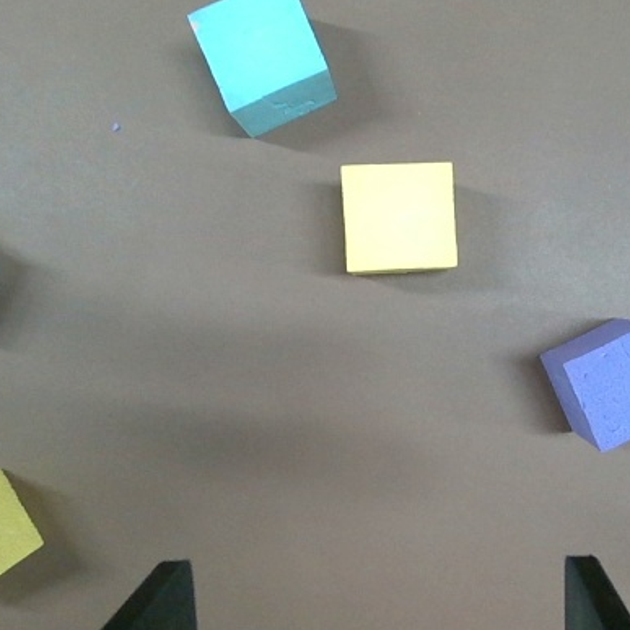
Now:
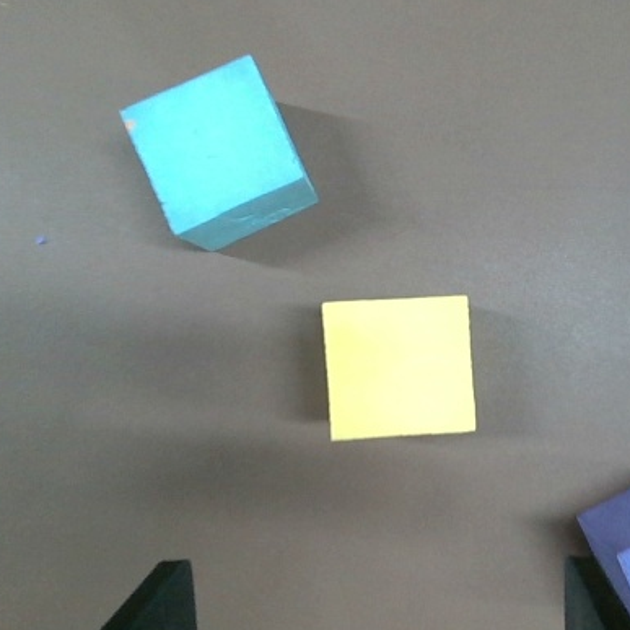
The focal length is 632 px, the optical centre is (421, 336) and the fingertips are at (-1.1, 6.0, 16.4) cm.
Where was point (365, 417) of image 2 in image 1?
[373, 254]
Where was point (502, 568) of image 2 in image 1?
[480, 397]
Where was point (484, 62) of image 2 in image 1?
out of view
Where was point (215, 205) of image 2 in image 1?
[260, 90]
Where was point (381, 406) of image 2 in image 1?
[386, 245]
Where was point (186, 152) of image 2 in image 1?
[238, 47]
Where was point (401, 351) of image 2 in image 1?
[401, 203]
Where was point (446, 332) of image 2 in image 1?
[435, 190]
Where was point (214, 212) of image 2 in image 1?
[259, 95]
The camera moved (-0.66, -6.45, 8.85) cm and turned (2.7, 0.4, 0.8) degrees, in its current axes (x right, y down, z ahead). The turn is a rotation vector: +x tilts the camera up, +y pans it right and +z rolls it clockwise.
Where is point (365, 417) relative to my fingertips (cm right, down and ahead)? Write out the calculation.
Same point in image 1: (373, 254)
Lens distortion: small
Without the rotation = (373, 254) rotated by (-2.7, -0.4, -0.8) degrees = (368, 285)
Shift in y = 285 - 417 = -132 px
Pixels from centre = 285 - 336 = -51 px
Depth = (focal length * move down - pixels from centre * move ahead) / shift = (632 * (-6.45) - (-51) * 8.85) / (-132) = (-4076.4 - (-451.35)) / (-132) = -3625.05 / (-132) = 27.5 cm
Right of the camera = (x - centre x) * depth / focal length = (365 - 421) * 27.5 / 632 = -2.4 cm
Down from the camera = (y - centre y) * depth / focal length = (417 - 336) * 27.5 / 632 = 3.5 cm
From the fingertips = (right, down, depth) - fingertips = (-2.4, 3.5, 27.5) - (-1.1, 6.0, 16.4) = (-1.3, -2.5, 11.1) cm
Is that point where the fingertips would close? no
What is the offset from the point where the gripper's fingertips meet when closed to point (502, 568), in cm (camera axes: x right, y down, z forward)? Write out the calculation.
Same point in image 1: (480, 397)
Lens distortion: small
Without the rotation = (480, 397) rotated by (-2.7, -0.4, -0.8) degrees = (477, 426)
Shift in y = 426 - 568 = -142 px
Pixels from centre = 426 - 336 = 90 px
Depth = (focal length * move down - pixels from centre * move ahead) / shift = (632 * (-6.45) - 90 * 8.85) / (-142) = (-4076.4 - 796.5) / (-142) = -4872.9 / (-142) = 34.3 cm
Right of the camera = (x - centre x) * depth / focal length = (502 - 421) * 34.3 / 632 = 4.4 cm
Down from the camera = (y - centre y) * depth / focal length = (568 - 336) * 34.3 / 632 = 12.6 cm
From the fingertips = (right, down, depth) - fingertips = (4.4, 12.6, 34.3) - (-1.1, 6.0, 16.4) = (5.5, 6.6, 17.9) cm
Is that point where the fingertips would close? no
